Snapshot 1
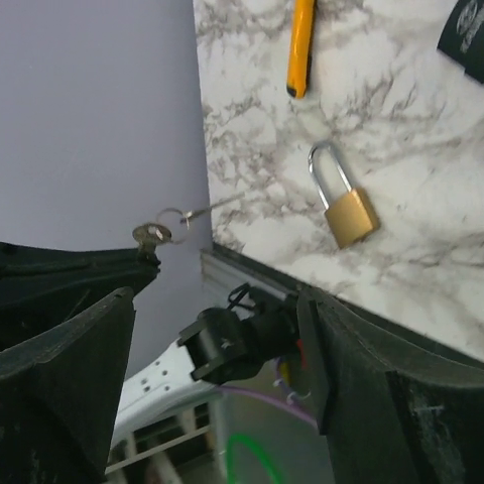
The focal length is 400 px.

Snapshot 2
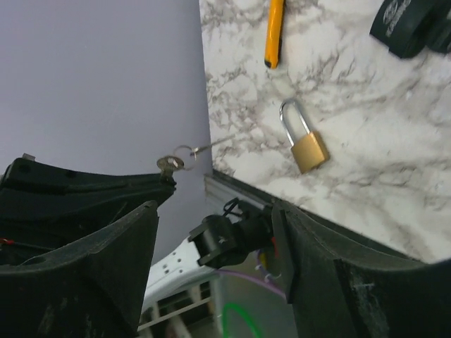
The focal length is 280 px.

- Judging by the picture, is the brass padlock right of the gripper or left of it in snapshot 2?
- Right.
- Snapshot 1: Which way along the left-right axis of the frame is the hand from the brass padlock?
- Left.
